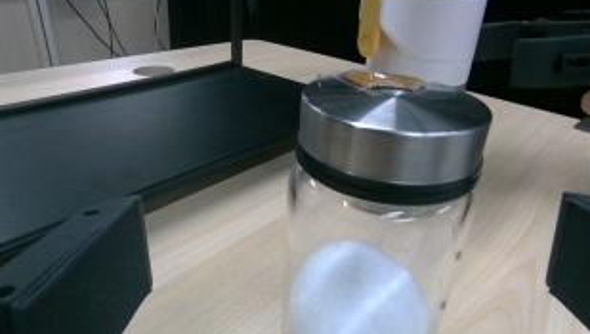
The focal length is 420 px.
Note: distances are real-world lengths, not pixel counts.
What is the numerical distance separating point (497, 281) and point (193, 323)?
14.5cm

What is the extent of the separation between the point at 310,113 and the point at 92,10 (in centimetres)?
166.5

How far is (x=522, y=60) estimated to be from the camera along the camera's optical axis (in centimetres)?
21.3

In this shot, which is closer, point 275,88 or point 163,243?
point 163,243

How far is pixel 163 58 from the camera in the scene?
0.562 m

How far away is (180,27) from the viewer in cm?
145.4

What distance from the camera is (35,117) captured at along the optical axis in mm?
331

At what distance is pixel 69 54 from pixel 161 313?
158.3 cm

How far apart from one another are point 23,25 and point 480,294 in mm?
1599

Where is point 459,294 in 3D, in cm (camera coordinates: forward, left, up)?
(18.9, -7.7, -6.0)

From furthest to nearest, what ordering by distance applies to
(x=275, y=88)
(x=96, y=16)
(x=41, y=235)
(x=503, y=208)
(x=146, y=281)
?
(x=96, y=16) → (x=275, y=88) → (x=503, y=208) → (x=41, y=235) → (x=146, y=281)

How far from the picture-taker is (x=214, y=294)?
18.5cm

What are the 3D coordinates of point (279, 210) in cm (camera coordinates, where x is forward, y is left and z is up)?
(24.8, 0.9, -2.6)

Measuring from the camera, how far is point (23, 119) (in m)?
0.328

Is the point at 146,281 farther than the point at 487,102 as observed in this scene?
No

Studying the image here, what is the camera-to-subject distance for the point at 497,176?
30.1cm

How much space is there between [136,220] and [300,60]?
52.4 centimetres

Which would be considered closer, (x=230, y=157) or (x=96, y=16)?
(x=230, y=157)

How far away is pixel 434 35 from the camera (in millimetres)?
200

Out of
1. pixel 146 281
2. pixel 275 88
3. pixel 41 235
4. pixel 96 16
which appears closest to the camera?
pixel 146 281

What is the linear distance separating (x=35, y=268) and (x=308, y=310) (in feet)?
0.282

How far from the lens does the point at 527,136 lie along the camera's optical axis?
1.248 ft

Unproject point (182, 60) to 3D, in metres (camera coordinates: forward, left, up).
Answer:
(0.562, 0.149, 0.142)
